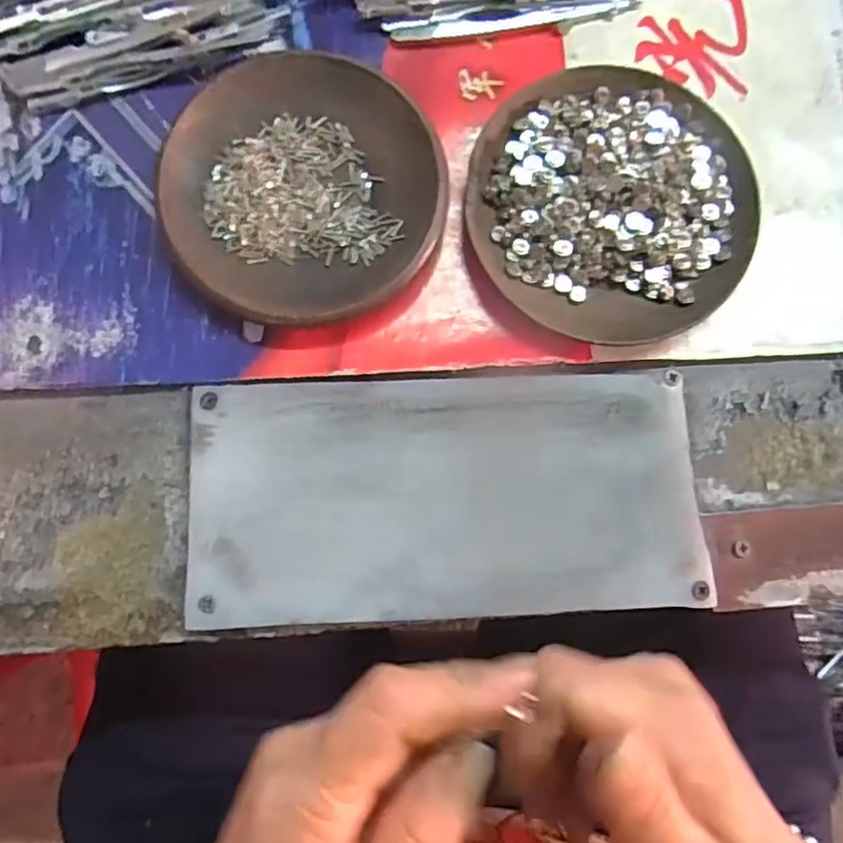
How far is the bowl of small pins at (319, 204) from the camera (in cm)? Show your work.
Opposite edges: (157, 188), (448, 188)
True span ~ 12.0 cm
Apparent span = 448 - 157 = 291 px
Focal length ~ 660 px
Distance = focal length * true span / apparent span = 660 * 12.0 / 291 = 27.2 cm
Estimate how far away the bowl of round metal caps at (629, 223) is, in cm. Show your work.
Opposite edges: (463, 204), (760, 204)
True span ~ 12.3 cm
Apparent span = 760 - 463 = 297 px
Distance = focal length * true span / apparent span = 660 * 12.3 / 297 = 27.3 cm
